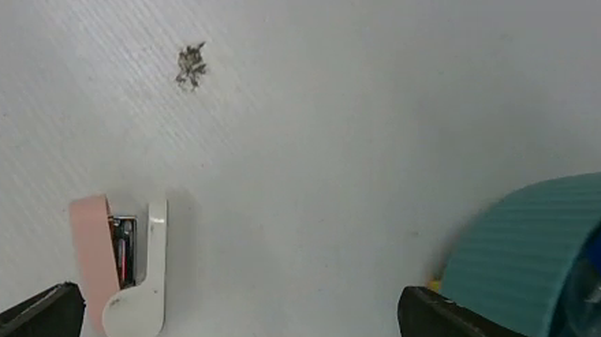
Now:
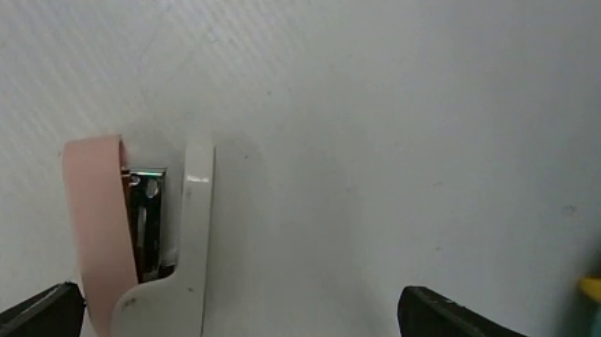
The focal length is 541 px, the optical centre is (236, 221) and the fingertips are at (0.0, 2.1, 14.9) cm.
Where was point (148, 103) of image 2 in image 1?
[122, 174]
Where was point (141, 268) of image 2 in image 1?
[122, 281]
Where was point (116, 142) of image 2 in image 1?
[103, 199]
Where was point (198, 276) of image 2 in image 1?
[160, 282]
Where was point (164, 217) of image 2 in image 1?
[136, 248]
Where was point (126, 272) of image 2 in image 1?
[112, 283]
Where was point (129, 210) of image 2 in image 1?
[113, 242]
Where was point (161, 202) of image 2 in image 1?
[134, 237]
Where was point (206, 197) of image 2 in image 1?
[163, 231]
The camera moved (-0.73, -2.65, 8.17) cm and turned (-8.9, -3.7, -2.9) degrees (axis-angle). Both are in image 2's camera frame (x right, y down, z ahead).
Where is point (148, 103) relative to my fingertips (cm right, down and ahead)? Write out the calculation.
In image 1: (122, 174)
Lens distortion: small
Without the rotation = (122, 174) rotated by (8.9, 3.7, 2.9) degrees = (160, 84)
Shift in y = 84 - 103 = -19 px
Pixels from centre = 84 - 221 = -137 px
Depth = (focal length · move down - pixels from centre · move ahead) / shift = (541 · (-2.65) - (-137) · 8.17) / (-19) = (-1433.65 - (-1119.29)) / (-19) = -314.36 / (-19) = 16.5 cm
Right of the camera = (x - centre x) · depth / focal length = (148 - 236) · 16.5 / 541 = -2.7 cm
Down from the camera = (y - centre y) · depth / focal length = (103 - 221) · 16.5 / 541 = -3.6 cm
Offset = (right, down, depth) - fingertips = (-2.7, -3.6, 16.5) - (0.0, 2.1, 14.9) = (-2.7, -5.7, 1.6) cm
Between the fingers? no
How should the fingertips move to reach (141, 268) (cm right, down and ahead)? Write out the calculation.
In image 1: (122, 281)
Lens distortion: small
Without the rotation = (122, 281) rotated by (8.9, 3.7, 2.9) degrees = (158, 192)
Shift in y = 192 - 268 = -76 px
Pixels from centre = 192 - 221 = -29 px
Depth = (focal length · move down - pixels from centre · move ahead) / shift = (541 · (-2.65) - (-29) · 8.17) / (-76) = (-1433.65 - (-236.93)) / (-76) = -1196.72 / (-76) = 15.7 cm
Right of the camera = (x - centre x) · depth / focal length = (141 - 236) · 15.7 / 541 = -2.8 cm
Down from the camera = (y - centre y) · depth / focal length = (268 - 221) · 15.7 / 541 = 1.4 cm
Offset = (right, down, depth) - fingertips = (-2.8, 1.4, 15.7) - (0.0, 2.1, 14.9) = (-2.8, -0.7, 0.8) cm
Between the fingers? maybe
